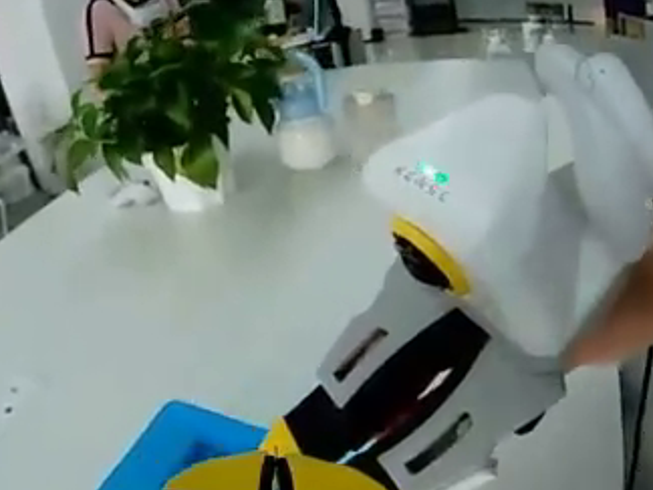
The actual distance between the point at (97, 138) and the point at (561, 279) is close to sixty-four centimetres.
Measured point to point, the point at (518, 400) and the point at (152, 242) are sixty-three centimetres apart.
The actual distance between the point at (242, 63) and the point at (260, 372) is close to forty-four centimetres.
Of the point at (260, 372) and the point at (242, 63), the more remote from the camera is the point at (242, 63).
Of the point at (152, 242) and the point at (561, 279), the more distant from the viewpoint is the point at (152, 242).
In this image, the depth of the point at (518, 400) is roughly twelve centimetres.
